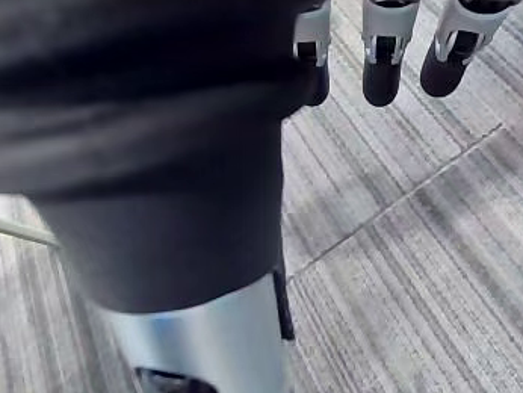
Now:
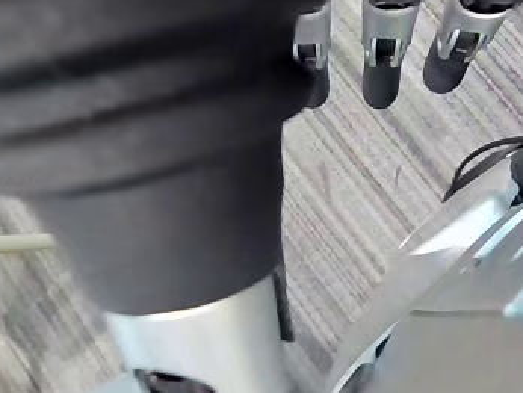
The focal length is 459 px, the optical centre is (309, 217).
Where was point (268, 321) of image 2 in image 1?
on the gripper
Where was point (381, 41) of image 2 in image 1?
on the gripper
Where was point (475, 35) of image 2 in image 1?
on the gripper
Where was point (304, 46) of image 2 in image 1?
on the gripper
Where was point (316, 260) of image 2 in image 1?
out of view
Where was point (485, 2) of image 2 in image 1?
on the gripper
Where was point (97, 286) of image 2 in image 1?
on the gripper
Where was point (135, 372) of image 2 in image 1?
on the gripper
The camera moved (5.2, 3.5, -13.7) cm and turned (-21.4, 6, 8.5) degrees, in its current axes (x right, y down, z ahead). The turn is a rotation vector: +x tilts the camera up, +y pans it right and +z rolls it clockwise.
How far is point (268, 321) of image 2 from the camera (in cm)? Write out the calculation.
Same point in image 1: it moves with the camera, so can't triangulate
Depth by eye: about 7.2 cm
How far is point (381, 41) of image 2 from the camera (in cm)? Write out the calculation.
Same point in image 1: it moves with the camera, so can't triangulate
Depth by eye: about 16.3 cm
